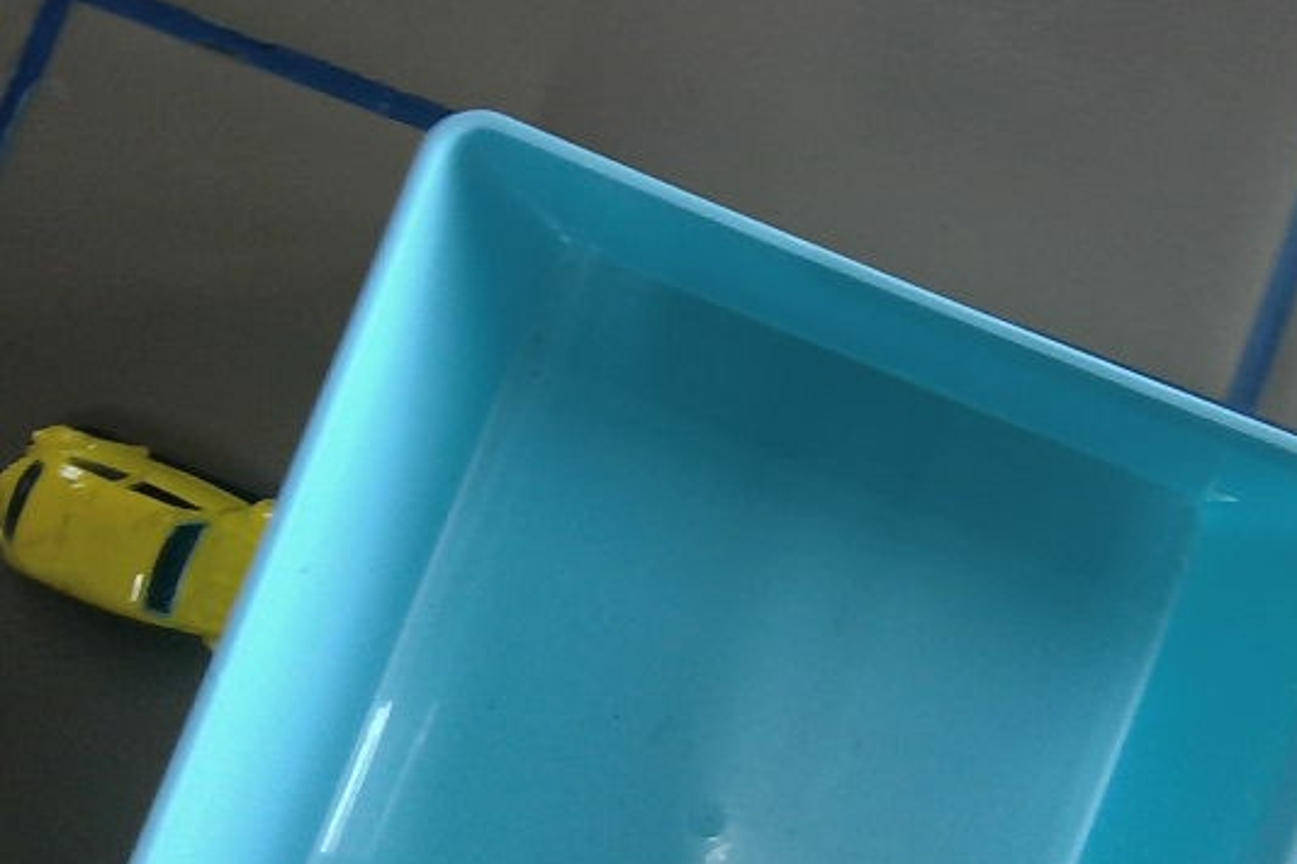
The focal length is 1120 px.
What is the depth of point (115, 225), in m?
0.368
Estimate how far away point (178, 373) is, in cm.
36.6
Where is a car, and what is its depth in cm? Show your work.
Location: (105, 522)
Edge pixels: (91, 601), (152, 455)
Size in the image = √((152 - 91)² + (601 - 455)²) = 158 px
Real size ≈ 4.9 cm
Distance = focal length × real size / size in the image = 1120 × 4.9 / 158 = 34.7 cm
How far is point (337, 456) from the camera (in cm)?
27.3
